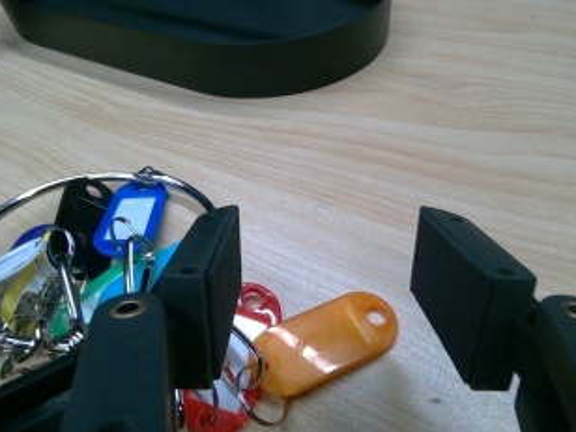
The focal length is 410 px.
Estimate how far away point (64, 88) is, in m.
0.236
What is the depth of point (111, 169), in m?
0.187
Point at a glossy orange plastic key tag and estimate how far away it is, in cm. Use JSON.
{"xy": [341, 333], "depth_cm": 12.3}
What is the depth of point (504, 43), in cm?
23.7
